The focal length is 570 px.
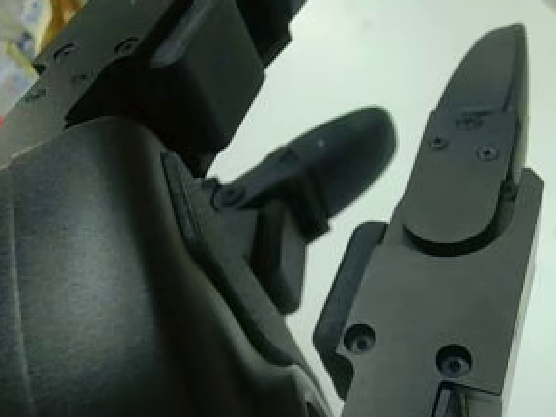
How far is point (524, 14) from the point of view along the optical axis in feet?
1.066

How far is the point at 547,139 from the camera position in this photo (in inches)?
11.53

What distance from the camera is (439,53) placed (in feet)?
1.223

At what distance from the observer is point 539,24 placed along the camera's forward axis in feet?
1.031

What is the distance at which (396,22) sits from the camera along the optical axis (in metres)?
0.415

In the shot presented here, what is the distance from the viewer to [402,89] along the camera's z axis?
1.285 ft
